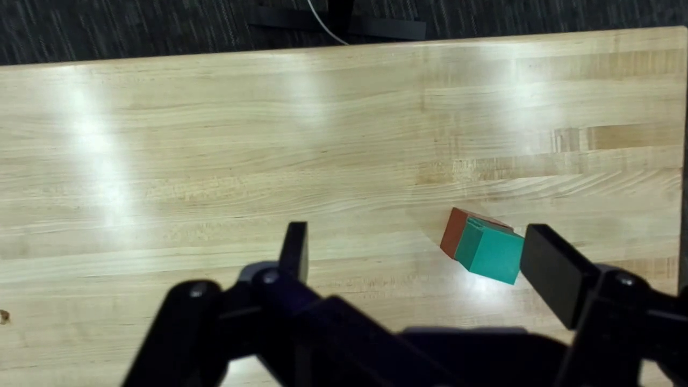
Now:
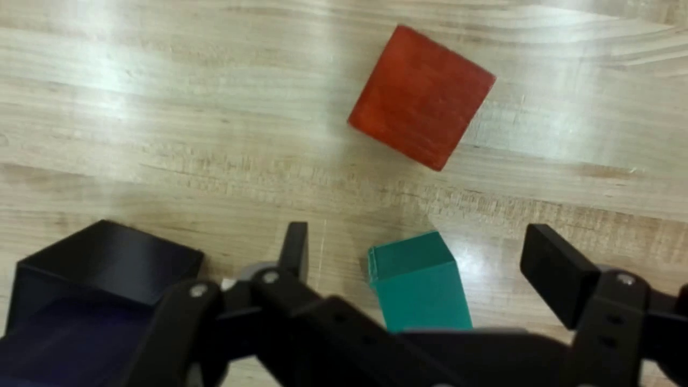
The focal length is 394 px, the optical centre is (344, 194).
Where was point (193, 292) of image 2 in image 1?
on the gripper
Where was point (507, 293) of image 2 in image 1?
[542, 318]
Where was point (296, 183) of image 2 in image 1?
[421, 286]
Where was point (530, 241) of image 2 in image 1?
on the gripper
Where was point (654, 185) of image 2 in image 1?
[600, 247]
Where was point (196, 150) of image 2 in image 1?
[367, 280]
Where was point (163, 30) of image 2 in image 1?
[344, 227]
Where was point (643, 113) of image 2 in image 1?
[584, 215]
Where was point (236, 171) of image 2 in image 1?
[389, 286]
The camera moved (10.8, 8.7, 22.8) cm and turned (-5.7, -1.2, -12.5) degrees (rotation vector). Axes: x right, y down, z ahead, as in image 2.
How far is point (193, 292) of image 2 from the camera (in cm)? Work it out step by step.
In image 1: it moves with the camera, so can't triangulate
Depth ~ 10.3 cm
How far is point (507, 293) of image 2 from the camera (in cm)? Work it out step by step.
In image 1: (542, 318)
Lens distortion: small
Without the rotation = (542, 318) rotated by (5.7, 1.2, 12.5) degrees = (519, 317)
Shift in y = 317 - 293 = 24 px
Pixels from centre = 317 - 194 = 123 px
Depth = (focal length * move down - pixels from centre * move ahead) / shift = (394 * 8.7 - 123 * 22.8) / 24 = (3427.8 - 2804.4) / 24 = 623.4 / 24 = 26.0 cm
